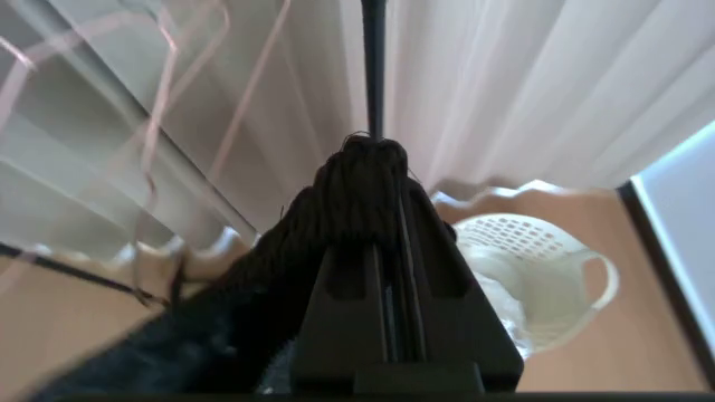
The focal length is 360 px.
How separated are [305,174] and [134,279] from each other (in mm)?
872

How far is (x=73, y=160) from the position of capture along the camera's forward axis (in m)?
0.850

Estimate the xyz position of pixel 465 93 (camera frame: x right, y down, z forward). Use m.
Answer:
(0.251, -0.251, 0.836)

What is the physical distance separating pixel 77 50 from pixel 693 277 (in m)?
1.713

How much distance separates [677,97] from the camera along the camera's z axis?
3.046 feet

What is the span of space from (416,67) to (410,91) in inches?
3.03

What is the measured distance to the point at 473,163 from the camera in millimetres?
1148

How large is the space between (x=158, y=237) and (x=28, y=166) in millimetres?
545

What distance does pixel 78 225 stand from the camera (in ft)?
3.898

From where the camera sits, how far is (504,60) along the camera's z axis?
75.4 centimetres

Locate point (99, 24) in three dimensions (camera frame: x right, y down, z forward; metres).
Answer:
(-0.391, -0.271, 0.544)

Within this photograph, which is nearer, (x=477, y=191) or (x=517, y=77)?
(x=517, y=77)

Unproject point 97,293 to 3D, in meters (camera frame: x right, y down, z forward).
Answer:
(-1.000, 0.353, 1.382)

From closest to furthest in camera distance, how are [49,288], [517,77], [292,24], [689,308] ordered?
1. [292,24]
2. [517,77]
3. [689,308]
4. [49,288]

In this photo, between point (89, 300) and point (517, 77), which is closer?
point (517, 77)

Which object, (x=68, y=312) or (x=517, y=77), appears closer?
(x=517, y=77)

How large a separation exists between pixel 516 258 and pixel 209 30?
1147 mm

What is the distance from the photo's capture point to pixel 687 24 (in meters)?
0.704

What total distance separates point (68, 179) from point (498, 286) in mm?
1336

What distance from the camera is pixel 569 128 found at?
1014 mm

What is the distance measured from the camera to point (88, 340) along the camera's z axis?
1304mm

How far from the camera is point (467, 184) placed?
1289mm

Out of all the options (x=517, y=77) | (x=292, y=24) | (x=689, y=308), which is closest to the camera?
(x=292, y=24)
